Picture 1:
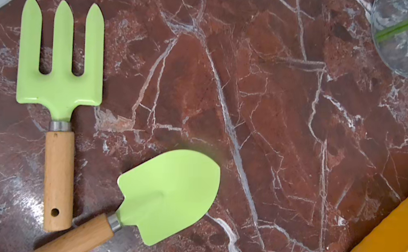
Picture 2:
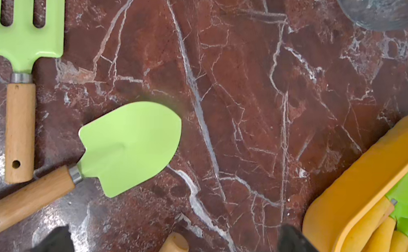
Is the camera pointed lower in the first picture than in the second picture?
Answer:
no
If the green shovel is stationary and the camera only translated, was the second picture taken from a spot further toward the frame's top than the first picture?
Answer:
no
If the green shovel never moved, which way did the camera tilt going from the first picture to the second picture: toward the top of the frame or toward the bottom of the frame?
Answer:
toward the bottom of the frame
